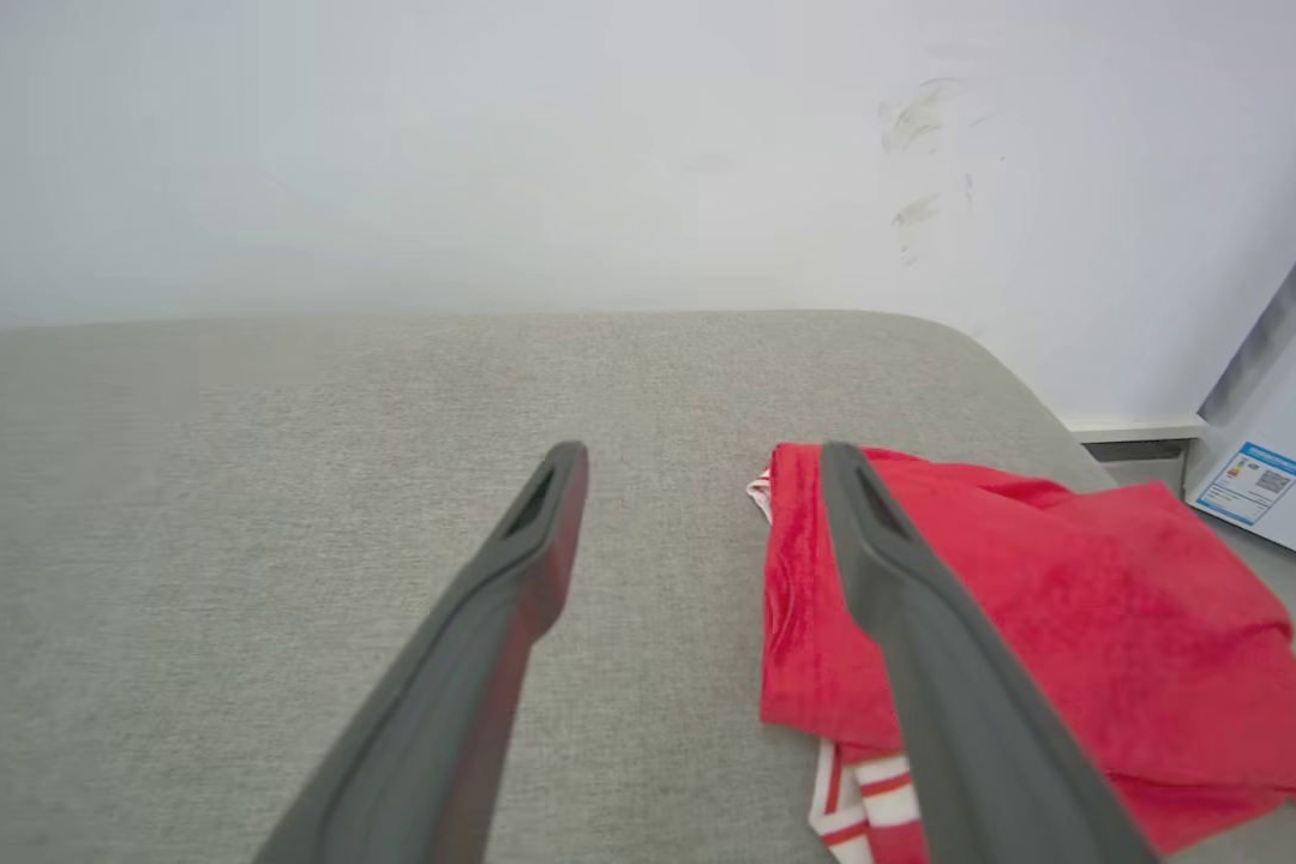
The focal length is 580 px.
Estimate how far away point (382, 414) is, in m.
0.31
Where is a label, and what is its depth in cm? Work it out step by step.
Pixel: (1251, 480)
Endpoints: (1220, 515), (1279, 453)
Apparent size = sqrt((1279 - 1220)^2 + (515 - 453)^2) = 86 px
True size: about 10.4 cm
Distance from the camera = focal length * true size / apparent size = 580 * 10.4 / 86 = 70.1 cm
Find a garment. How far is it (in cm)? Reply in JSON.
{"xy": [1072, 599], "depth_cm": 20.5}
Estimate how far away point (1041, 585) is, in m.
0.21
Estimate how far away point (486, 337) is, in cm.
40.0
